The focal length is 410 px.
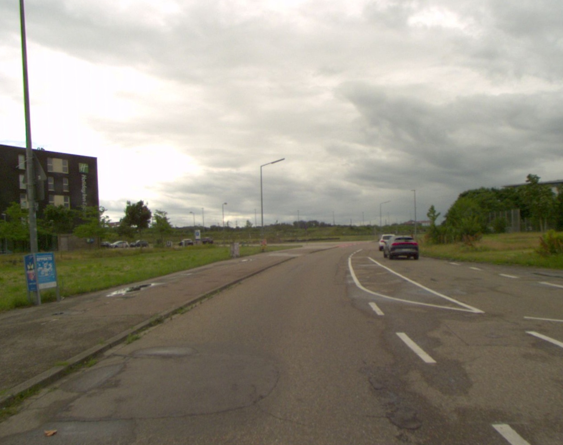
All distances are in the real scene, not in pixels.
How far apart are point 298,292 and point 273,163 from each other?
28.4 metres

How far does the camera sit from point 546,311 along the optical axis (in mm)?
8620

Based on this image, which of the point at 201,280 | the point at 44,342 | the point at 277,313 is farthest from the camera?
the point at 201,280

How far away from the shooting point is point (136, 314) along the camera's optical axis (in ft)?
29.4

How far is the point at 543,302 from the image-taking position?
9630mm

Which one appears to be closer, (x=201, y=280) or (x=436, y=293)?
(x=436, y=293)

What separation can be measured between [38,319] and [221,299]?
434 centimetres

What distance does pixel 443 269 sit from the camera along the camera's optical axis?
18497 millimetres

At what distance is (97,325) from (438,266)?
17.2 meters

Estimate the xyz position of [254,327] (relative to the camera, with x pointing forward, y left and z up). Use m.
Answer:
(7.67, 0.50, -2.00)

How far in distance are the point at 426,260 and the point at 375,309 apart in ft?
53.9

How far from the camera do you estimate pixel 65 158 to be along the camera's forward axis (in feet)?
224

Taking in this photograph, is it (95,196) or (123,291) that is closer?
(123,291)

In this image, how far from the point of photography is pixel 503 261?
66.6 feet

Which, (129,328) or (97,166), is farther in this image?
(97,166)

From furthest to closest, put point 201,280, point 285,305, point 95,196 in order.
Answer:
point 95,196 → point 201,280 → point 285,305

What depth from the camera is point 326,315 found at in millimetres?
8638

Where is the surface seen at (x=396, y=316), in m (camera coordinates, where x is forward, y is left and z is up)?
(8.28, -2.39, -1.96)

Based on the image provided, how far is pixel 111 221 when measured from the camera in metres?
50.4

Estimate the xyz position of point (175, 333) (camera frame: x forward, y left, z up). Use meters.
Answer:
(7.29, 1.91, -2.02)

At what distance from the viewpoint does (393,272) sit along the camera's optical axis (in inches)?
691

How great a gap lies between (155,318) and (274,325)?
2583mm

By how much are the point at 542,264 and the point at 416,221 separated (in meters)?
45.2
